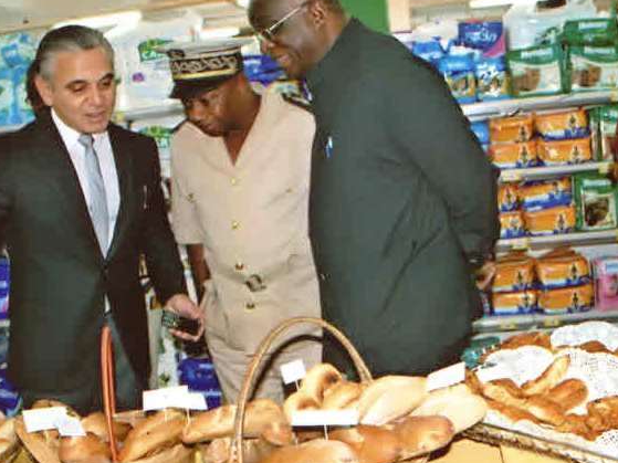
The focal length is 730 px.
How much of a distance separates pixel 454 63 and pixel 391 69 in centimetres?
212

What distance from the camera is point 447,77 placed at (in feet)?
12.9

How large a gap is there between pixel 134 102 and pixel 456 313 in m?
2.55

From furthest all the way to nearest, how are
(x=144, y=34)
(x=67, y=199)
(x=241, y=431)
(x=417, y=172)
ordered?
(x=144, y=34)
(x=67, y=199)
(x=417, y=172)
(x=241, y=431)

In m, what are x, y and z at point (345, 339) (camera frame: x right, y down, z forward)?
(0.08, 0.23, 1.54)

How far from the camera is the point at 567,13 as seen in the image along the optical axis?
4.08 meters

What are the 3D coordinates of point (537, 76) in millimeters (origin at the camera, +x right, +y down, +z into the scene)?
(1216, -822, 3905)

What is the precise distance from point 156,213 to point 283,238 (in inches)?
19.6

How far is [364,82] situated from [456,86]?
215 cm

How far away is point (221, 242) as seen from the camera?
259cm

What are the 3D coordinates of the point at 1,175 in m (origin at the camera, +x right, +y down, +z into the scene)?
(-0.98, -0.18, 2.34)

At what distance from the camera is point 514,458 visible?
4.62ft

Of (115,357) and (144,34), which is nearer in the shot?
(115,357)

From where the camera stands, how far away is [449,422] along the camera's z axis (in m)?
1.37

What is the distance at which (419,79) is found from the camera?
6.37ft

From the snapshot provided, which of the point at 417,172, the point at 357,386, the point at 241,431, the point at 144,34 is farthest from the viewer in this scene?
the point at 144,34

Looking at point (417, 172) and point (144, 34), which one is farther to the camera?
point (144, 34)

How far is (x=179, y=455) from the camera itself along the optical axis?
1479mm

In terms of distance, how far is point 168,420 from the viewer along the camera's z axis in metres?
1.51

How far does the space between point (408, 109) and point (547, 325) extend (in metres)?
2.57

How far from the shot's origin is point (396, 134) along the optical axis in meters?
1.93

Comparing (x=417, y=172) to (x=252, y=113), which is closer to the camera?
(x=417, y=172)

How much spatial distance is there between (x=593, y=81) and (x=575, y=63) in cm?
13
